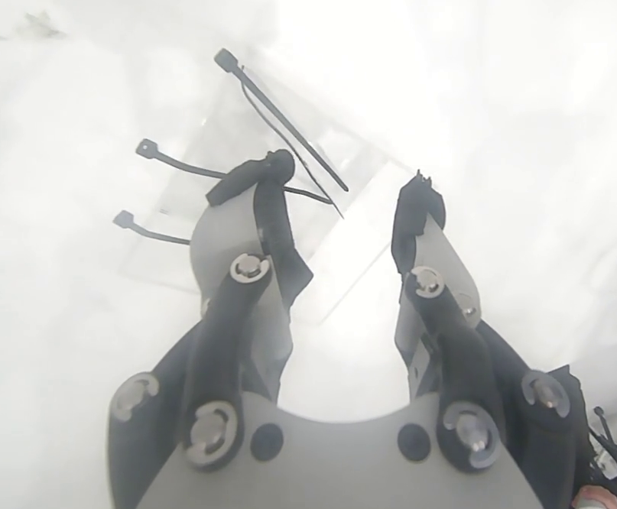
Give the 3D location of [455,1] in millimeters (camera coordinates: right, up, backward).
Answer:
(63, 109, -124)

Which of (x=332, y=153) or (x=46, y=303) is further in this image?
(x=46, y=303)

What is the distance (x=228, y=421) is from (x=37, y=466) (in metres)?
0.298

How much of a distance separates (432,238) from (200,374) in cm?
7.2

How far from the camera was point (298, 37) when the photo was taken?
0.420 ft

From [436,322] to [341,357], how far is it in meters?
0.206

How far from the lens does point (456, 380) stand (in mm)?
70

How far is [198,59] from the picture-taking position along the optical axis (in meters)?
0.130

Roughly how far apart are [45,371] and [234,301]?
199 millimetres

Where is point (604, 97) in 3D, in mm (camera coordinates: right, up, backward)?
(169, 89, -163)

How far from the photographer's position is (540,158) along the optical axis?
7.28 inches

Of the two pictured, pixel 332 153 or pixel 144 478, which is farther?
pixel 332 153

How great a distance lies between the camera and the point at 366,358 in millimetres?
286

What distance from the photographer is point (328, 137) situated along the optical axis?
15.9 centimetres

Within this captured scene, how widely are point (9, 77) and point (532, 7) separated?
8.45 inches

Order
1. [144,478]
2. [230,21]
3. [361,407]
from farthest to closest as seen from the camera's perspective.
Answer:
[361,407]
[230,21]
[144,478]

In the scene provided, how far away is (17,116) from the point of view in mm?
137

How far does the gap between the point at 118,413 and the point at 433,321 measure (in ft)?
0.223

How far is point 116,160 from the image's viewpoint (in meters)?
0.153

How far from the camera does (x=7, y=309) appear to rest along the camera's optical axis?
196 millimetres

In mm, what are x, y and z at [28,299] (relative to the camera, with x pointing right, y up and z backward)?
(-137, -19, -194)

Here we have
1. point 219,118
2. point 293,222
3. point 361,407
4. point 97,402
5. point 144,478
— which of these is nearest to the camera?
point 144,478

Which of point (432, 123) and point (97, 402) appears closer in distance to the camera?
point (432, 123)
